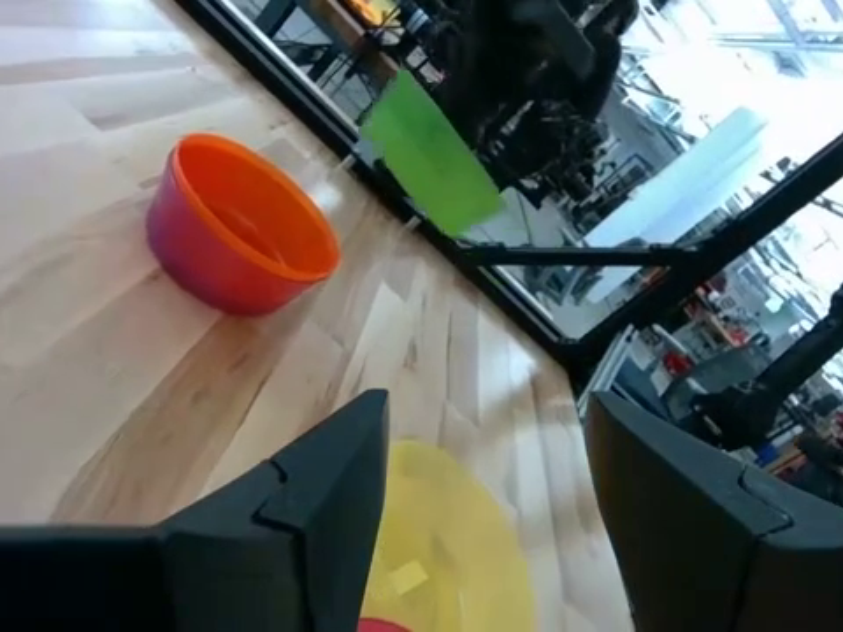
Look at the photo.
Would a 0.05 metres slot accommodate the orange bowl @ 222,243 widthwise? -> No.
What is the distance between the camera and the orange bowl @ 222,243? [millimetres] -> About 308 millimetres.
